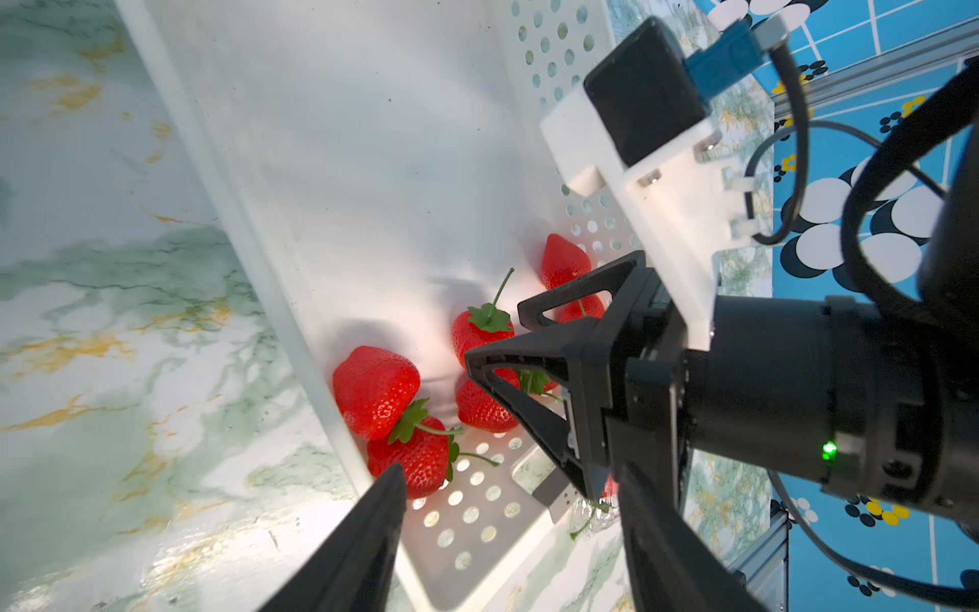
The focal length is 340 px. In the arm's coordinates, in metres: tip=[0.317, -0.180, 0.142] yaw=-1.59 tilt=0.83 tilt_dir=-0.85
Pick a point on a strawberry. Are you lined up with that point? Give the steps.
Strawberry: pixel (375, 381)
Where the gripper would land if it went straight down: (380, 403)
Offset right in the picture ≈ 0.000 m
Offset up in the picture ≈ 0.009 m
Picture right, in the arm's axes = (cos(yaw), sin(yaw)) = (cos(-1.59), sin(-1.59)) = (-0.019, -1.000)
Picture up, in the arm's axes = (-sin(yaw), cos(yaw)) = (1.000, -0.019)
Move = offset right · picture right + offset up · picture up = 0.000 · (-0.019, -1.000) + 0.009 · (1.000, -0.019) = (0.009, 0.000) m
New position = tip + move = (0.317, -0.180) + (0.009, 0.000) = (0.326, -0.180) m
Length of the move = √(0.009² + 0.000²) = 0.009 m
Lined up (within 0.02 m)? 0.009 < 0.02, so yes
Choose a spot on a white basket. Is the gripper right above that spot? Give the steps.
White basket: pixel (358, 116)
Where the gripper would land if it went straight down: (380, 403)
Offset right in the picture ≈ -0.007 m
Offset up in the picture ≈ 0.148 m
Picture right, in the arm's axes = (cos(yaw), sin(yaw)) = (cos(-1.59), sin(-1.59)) = (-0.019, -1.000)
Picture up, in the arm's axes = (-sin(yaw), cos(yaw)) = (1.000, -0.019)
Move = offset right · picture right + offset up · picture up = -0.007 · (-0.019, -1.000) + 0.148 · (1.000, -0.019) = (0.148, 0.004) m
New position = tip + move = (0.317, -0.180) + (0.148, 0.004) = (0.465, -0.176) m
Length of the move = √(0.148² + 0.004²) = 0.148 m
Lined up (within 0.02 m)? 0.148 ≥ 0.02, so no
